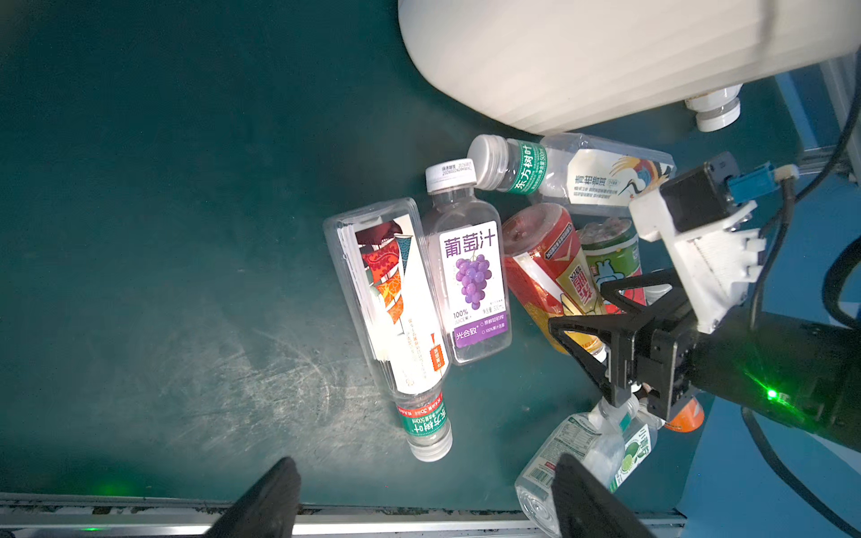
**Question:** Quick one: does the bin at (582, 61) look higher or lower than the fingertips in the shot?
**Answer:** higher

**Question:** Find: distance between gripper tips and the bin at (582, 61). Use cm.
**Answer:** 20.8 centimeters

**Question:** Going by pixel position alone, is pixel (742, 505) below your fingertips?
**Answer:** yes

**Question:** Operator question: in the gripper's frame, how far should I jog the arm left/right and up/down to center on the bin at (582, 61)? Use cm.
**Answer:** right by 9.0 centimeters; up by 11.7 centimeters

